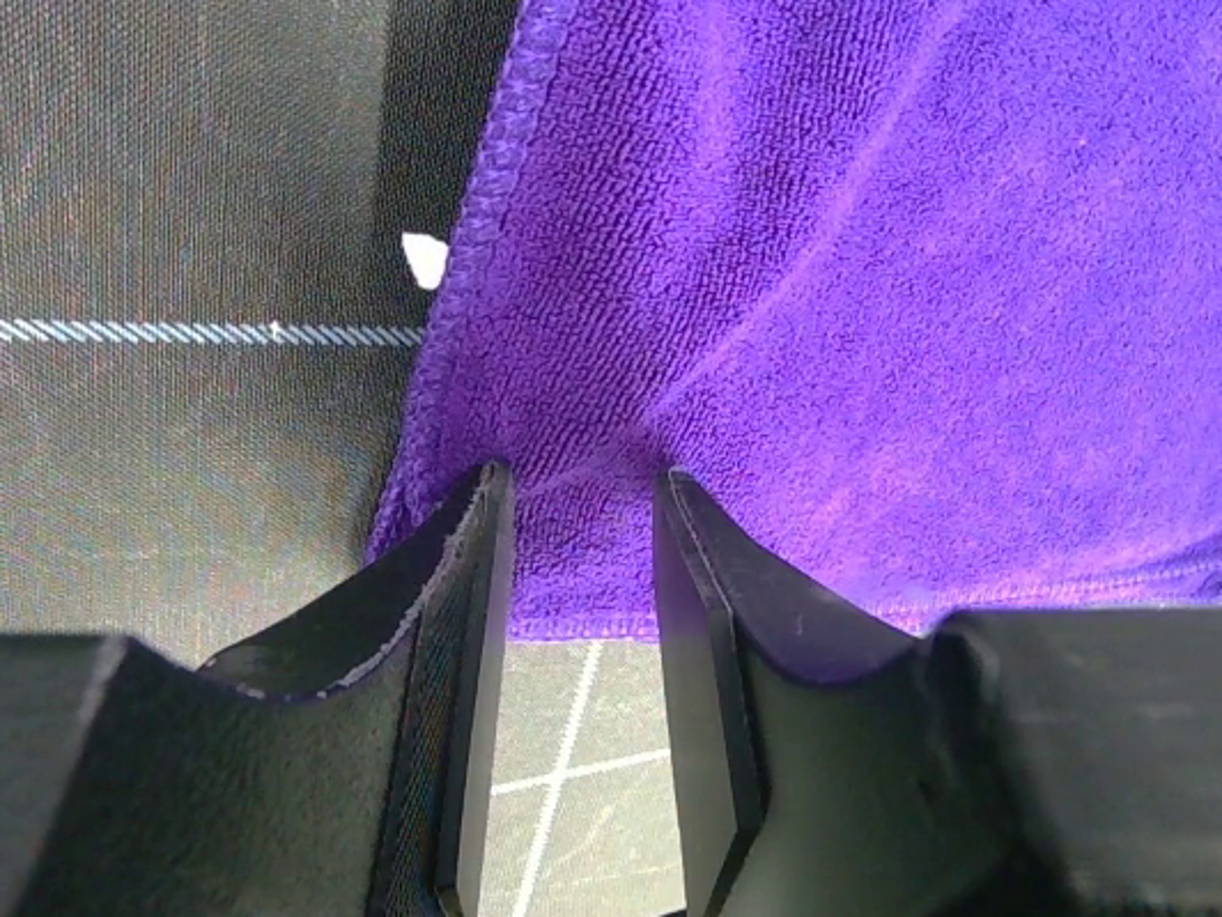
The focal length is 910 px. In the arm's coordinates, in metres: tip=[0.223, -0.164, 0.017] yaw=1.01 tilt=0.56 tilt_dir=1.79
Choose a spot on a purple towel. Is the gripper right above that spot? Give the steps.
Purple towel: pixel (896, 205)
Spot straight below the gripper: (572, 485)
Gap right in the picture ~ 0.058 m
Gap up in the picture ~ 0.043 m
Picture right, in the arm's axes = (cos(yaw), sin(yaw)) = (cos(1.01), sin(1.01)) = (0.532, 0.847)
Picture up, in the arm's axes = (-sin(yaw), cos(yaw)) = (-0.847, 0.532)
Move = gap right * picture right + gap up * picture up = 0.058 * (0.532, 0.847) + 0.043 * (-0.847, 0.532) = (-0.006, 0.072) m
New position = tip + move = (0.223, -0.164) + (-0.006, 0.072) = (0.217, -0.092) m
Distance to move = sqrt((-0.006)**2 + 0.072**2) = 0.072 m
Lined up (within 0.02 m)? 0.072 >= 0.02, so no
